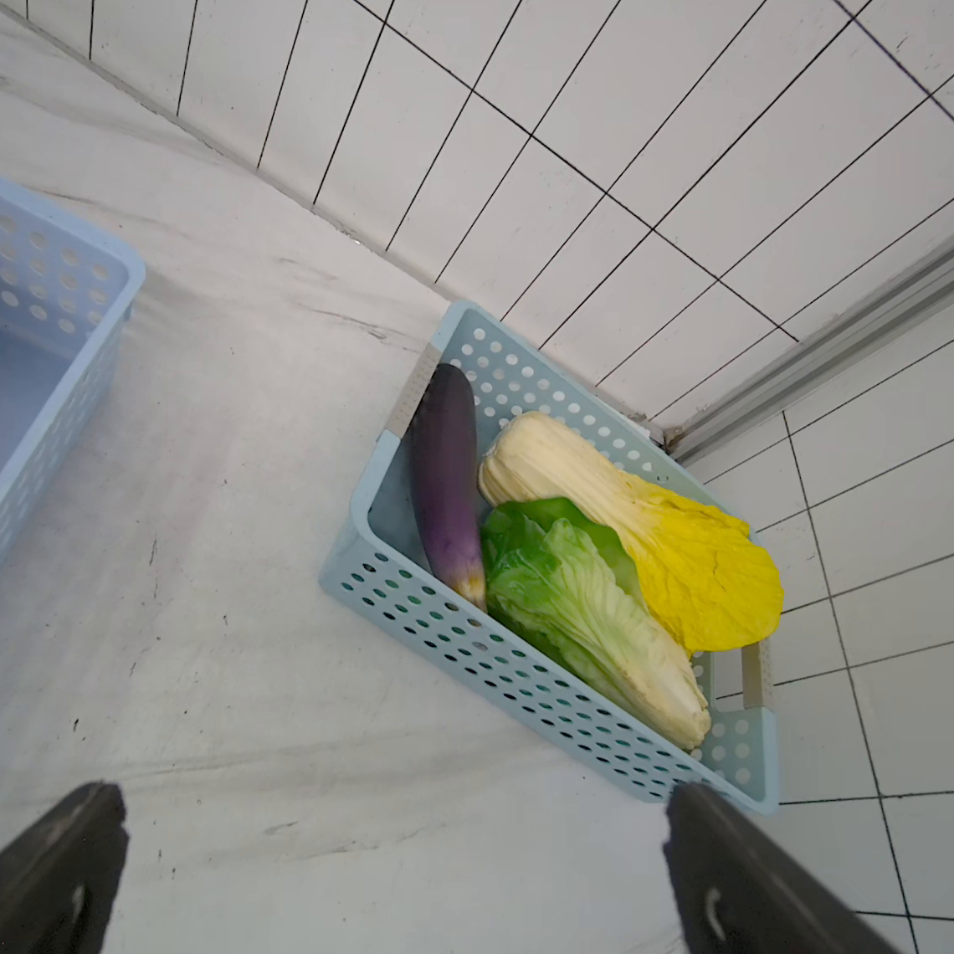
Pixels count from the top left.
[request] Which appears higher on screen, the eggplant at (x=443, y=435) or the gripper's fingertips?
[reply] The eggplant at (x=443, y=435)
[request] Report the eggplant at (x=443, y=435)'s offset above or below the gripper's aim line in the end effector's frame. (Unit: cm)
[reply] Down: 4.7 cm
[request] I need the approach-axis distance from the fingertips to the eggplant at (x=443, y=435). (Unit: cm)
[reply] About 28.8 cm
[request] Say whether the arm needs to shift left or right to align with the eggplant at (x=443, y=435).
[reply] Right
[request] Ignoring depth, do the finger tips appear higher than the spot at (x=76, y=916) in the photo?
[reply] Yes
